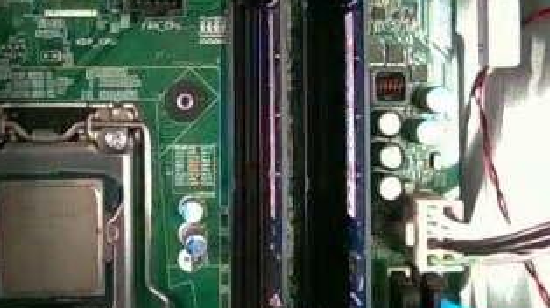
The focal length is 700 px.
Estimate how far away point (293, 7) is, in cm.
19.8
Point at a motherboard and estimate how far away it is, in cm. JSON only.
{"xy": [13, 177], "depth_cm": 19.4}
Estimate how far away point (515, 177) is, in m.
0.220
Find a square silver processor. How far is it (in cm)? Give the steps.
Location: (48, 217)
Edge pixels: (49, 181), (49, 296)
Apparent size = 296 - 181 = 115 px
Real size ~ 3.2 cm
Depth = focal length * real size / apparent size = 700 * 3.2 / 115 = 19.5 cm
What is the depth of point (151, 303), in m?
0.199
